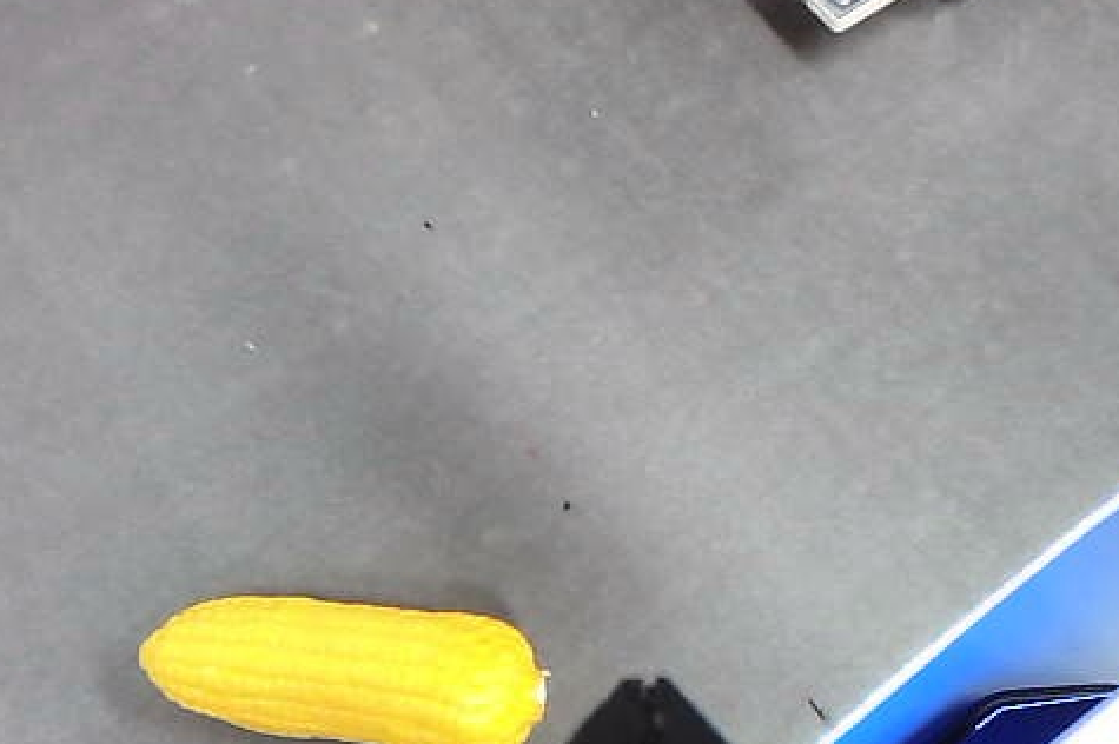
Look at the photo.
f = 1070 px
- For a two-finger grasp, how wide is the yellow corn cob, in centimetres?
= 4.4
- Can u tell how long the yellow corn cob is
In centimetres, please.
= 13.4
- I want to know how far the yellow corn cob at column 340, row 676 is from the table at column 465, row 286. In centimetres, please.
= 17.1
